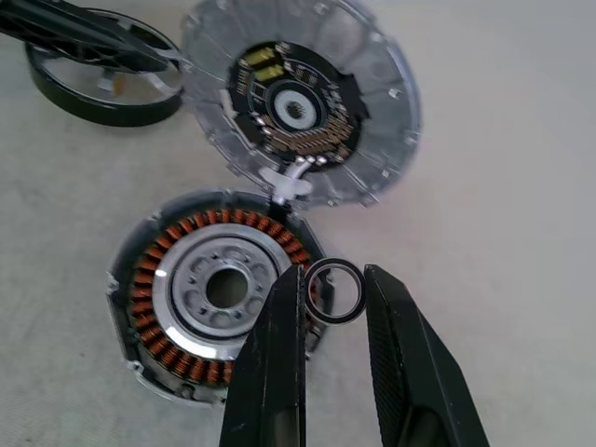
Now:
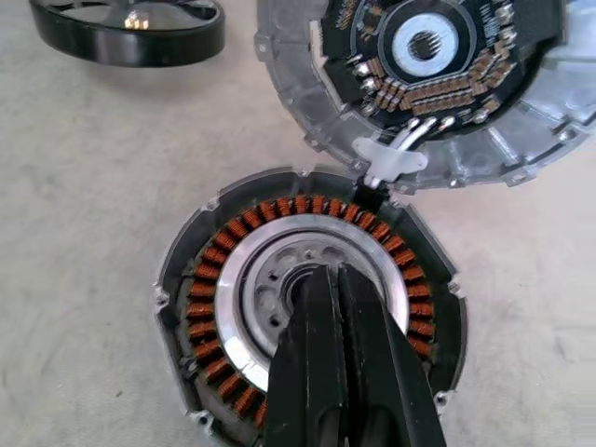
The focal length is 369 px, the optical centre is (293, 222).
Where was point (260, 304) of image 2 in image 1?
[186, 289]
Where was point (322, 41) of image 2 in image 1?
[231, 101]
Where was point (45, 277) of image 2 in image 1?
[28, 268]
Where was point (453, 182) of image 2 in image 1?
[331, 203]
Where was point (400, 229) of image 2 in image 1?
[300, 236]
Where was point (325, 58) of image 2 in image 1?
[235, 112]
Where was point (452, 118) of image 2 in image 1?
[323, 158]
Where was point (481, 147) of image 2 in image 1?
[344, 179]
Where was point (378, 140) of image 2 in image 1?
[278, 170]
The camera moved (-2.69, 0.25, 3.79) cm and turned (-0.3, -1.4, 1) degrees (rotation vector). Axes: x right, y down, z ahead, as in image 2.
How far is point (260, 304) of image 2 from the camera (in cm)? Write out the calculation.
In image 1: (186, 289)
Lens distortion: small
Corrected for the turn = (186, 289) rotated by (0.3, 1.4, -1) degrees = (197, 288)
Parallax in x = 197 - 260 = -63 px
Pixels from centre = 197 - 293 = -96 px
Depth = (focal length * move right - pixels from centre * move ahead) / parallax = (369 * (-2.69) - (-96) * 3.79) / (-63) = (-992.61 - (-363.84)) / (-63) = -628.77 / (-63) = 10.0 cm
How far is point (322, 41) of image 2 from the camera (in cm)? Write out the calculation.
In image 1: (231, 101)
Lens distortion: small
Corrected for the turn = (231, 101) rotated by (0.3, 1.4, -1) degrees = (238, 100)
Parallax in x = 238 - 322 = -84 px
Pixels from centre = 238 - 293 = -55 px
Depth = (focal length * move right - pixels from centre * move ahead) / parallax = (369 * (-2.69) - (-55) * 3.79) / (-84) = (-992.61 - (-208.45)) / (-84) = -784.16 / (-84) = 9.3 cm
